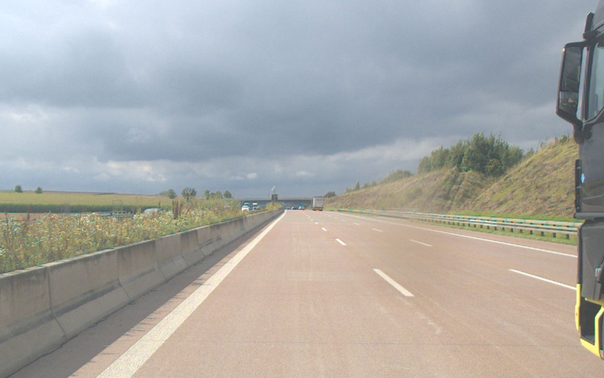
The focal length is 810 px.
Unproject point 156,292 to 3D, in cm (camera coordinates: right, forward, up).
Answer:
(-253, 1409, -171)

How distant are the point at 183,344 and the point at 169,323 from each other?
1630 mm

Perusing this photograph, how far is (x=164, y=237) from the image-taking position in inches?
673

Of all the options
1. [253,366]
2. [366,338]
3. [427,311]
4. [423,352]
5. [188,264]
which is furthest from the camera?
[188,264]

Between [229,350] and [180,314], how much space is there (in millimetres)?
2930

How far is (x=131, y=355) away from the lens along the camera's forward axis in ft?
27.1

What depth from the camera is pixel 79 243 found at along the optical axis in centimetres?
1076

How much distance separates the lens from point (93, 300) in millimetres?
10648

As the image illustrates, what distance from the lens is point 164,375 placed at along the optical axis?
287 inches

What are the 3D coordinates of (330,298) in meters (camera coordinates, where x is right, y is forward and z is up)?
(0.48, 13.51, -1.74)

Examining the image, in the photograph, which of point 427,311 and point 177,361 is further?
point 427,311

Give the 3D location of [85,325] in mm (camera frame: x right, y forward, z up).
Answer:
(-2615, 9778, -1569)

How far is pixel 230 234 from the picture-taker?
112ft

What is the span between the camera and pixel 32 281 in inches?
332

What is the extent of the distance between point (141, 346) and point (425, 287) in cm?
776

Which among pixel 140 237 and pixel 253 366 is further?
pixel 140 237

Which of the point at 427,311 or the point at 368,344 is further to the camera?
the point at 427,311

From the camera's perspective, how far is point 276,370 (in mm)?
7545

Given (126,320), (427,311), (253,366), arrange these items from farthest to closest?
(427,311) → (126,320) → (253,366)

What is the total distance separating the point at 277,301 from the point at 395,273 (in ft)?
20.9

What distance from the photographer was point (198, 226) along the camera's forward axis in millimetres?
24115

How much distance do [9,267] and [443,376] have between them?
446cm

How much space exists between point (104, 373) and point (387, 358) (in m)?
2.83
